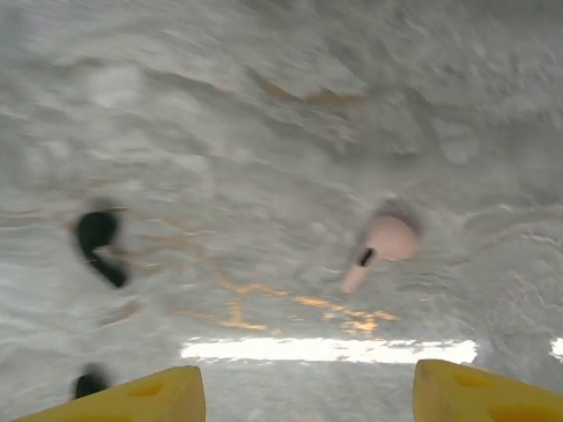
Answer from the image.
Input: So how much further back is the spot at pixel (x=31, y=160) than the pink earbud at (x=385, y=245), then (inches)? Reply in plain English.
Output: The spot at pixel (x=31, y=160) is 1.9 inches farther back.
Input: So how much further back is the spot at pixel (x=269, y=346) than the spot at pixel (x=431, y=167), then (inches)? Reply in plain English.
Output: The spot at pixel (x=269, y=346) is 1.2 inches farther back.
Input: So how much further back is the black earbud at (x=99, y=242) than the spot at pixel (x=494, y=215), then (inches)? Reply in plain English.
Output: The black earbud at (x=99, y=242) is 1.6 inches farther back.
Input: What's the depth of the spot at pixel (x=152, y=226) in this frame (inches)? Reply in plain English.
Output: 7.1 inches or so.
Input: In this photo, does the spot at pixel (x=102, y=119) lie less than 9 inches from the point the shot was taken from? Answer yes or no.
Output: yes
Input: How far are the black earbud at (x=99, y=242) and the pink earbud at (x=385, y=245) from each other (inches)? Reply in plain English.
Output: Estimated: 4.4 inches.
